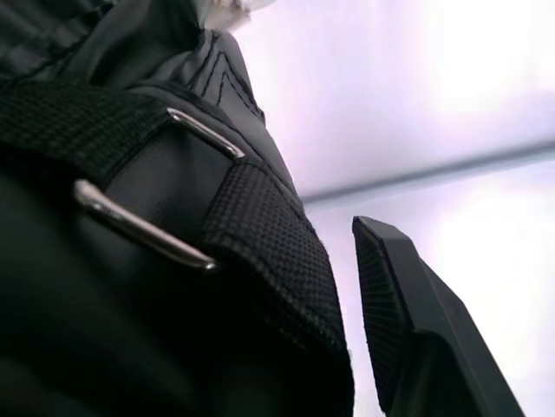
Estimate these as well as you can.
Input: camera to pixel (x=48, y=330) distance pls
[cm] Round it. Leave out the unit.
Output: 5
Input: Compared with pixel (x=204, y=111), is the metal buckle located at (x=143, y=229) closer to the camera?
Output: yep
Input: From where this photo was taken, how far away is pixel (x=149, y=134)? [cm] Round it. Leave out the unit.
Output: 7
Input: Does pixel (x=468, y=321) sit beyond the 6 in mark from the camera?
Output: nope
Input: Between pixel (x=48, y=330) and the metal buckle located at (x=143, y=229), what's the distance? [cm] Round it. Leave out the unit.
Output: 2
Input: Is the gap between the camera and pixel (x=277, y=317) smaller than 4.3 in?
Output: yep
